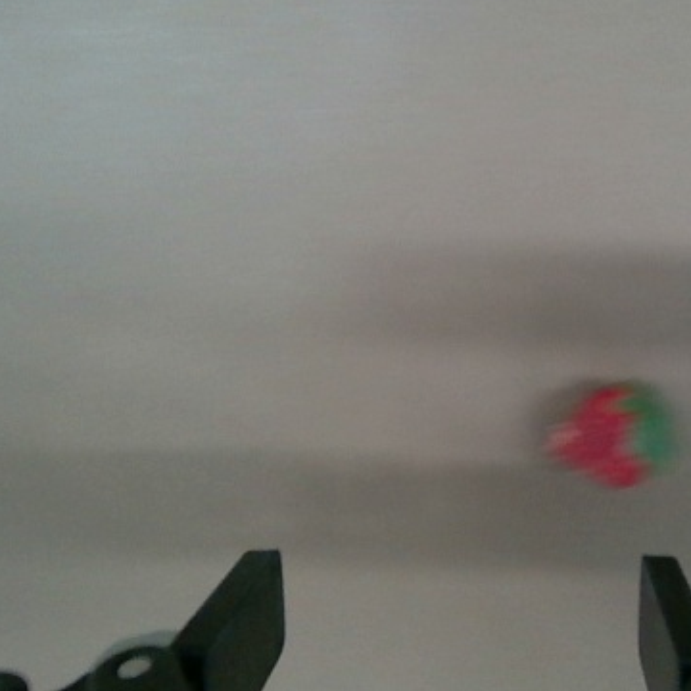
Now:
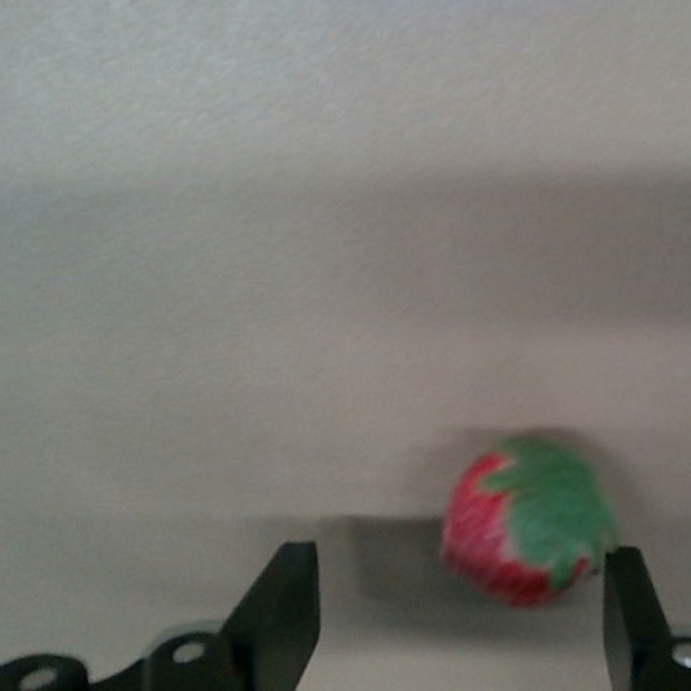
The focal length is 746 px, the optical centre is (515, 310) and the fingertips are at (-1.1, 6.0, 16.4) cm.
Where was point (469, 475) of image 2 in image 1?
[593, 399]
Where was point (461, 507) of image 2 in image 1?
[587, 418]
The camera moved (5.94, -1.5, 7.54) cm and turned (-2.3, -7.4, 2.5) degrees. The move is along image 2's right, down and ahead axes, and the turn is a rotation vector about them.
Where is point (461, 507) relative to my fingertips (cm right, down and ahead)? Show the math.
In image 1: (587, 418)
Lens distortion: small
Without the rotation = (587, 418) rotated by (2.3, 7.4, -2.5) degrees = (690, 384)
Parallax in x = 690 − 461 = 229 px
Pixels from centre = 690 − 515 = 175 px
Depth = (focal length × move right − pixels from centre × move ahead) ÷ parallax = (746 × 5.94 − 175 × 7.54) ÷ 229 = (4431.24 − 1319.5) ÷ 229 = 3111.74 ÷ 229 = 13.6 cm
Right of the camera = (x − centre x) × depth ÷ focal length = (461 − 515) × 13.6 ÷ 746 = -1.0 cm
Down from the camera = (y − centre y) × depth ÷ focal length = (507 − 310) × 13.6 ÷ 746 = 3.6 cm
Offset = (right, down, depth) − fingertips = (-1.0, 3.6, 13.6) − (-1.1, 6.0, 16.4) = (0.1, -2.4, -2.8) cm
Is that point where the fingertips would close? no
